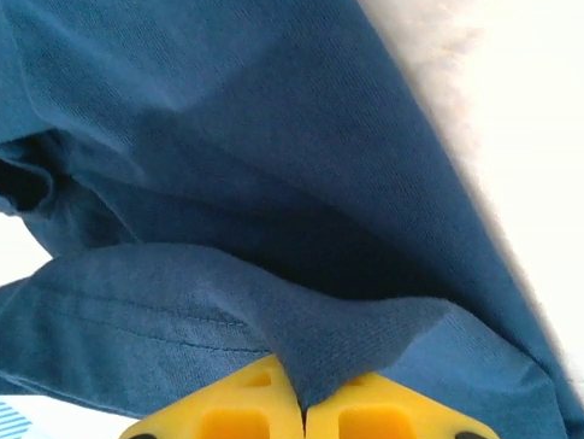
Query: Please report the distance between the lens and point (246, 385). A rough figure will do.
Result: 8cm
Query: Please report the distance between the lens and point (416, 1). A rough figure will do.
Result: 10cm
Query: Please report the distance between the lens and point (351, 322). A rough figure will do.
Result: 9cm
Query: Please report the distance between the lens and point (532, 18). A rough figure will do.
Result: 9cm
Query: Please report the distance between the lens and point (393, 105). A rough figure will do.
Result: 11cm
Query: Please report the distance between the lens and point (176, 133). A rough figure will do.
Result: 13cm
